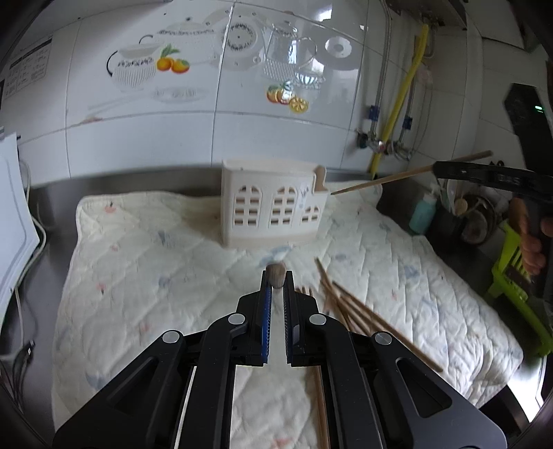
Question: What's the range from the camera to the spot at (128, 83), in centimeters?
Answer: 25.0 centimeters.

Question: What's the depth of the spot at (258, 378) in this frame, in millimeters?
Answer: 180 millimeters.

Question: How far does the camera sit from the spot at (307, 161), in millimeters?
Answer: 494 millimeters.

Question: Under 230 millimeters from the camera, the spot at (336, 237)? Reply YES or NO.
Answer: NO.

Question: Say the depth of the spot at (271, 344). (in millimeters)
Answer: 220 millimeters.

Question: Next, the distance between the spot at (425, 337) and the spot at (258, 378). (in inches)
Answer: 9.9 inches.

